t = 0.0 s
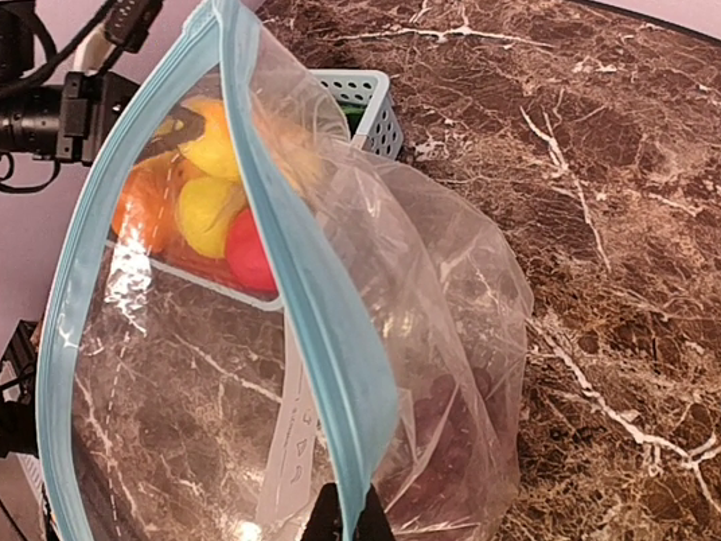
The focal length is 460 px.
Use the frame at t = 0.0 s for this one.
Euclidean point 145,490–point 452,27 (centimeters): 57.7
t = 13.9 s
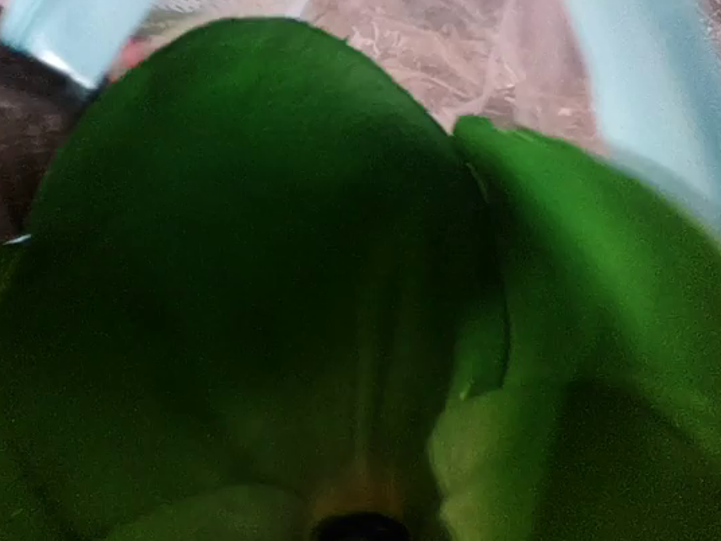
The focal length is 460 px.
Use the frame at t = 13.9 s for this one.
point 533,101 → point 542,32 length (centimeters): 6.0
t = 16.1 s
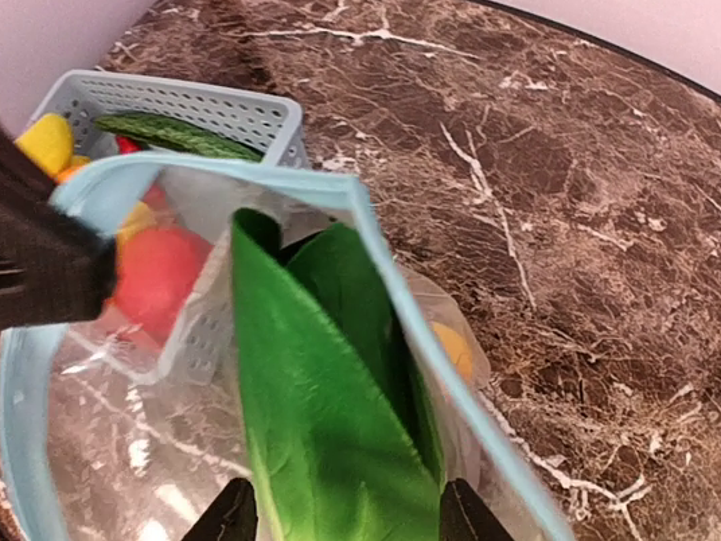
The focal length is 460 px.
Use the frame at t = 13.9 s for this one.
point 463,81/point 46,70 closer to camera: point 46,70
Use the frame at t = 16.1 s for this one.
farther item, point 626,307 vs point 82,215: point 626,307
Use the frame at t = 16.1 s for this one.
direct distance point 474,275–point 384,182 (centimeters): 10.2
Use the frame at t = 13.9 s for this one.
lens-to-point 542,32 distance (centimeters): 28.6
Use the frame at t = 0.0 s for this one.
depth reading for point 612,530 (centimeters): 24.1
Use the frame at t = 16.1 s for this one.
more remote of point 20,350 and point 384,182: point 384,182
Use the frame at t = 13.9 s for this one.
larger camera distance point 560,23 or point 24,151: point 560,23
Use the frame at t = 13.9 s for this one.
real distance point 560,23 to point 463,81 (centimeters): 9.2
